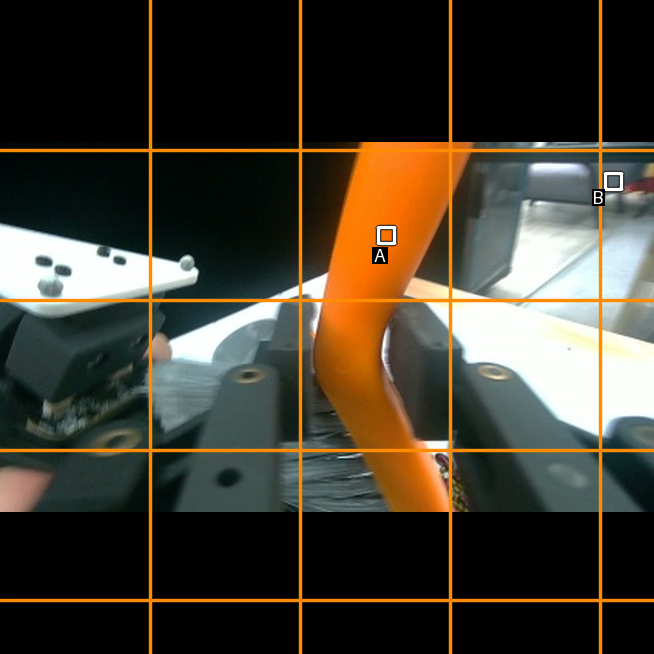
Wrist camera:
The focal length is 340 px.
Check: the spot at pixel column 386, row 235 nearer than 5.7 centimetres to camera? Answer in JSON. {"value": false}
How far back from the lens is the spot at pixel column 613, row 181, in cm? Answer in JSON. {"value_cm": 292.1}
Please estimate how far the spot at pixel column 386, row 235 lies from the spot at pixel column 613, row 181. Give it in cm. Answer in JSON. {"value_cm": 398.7}
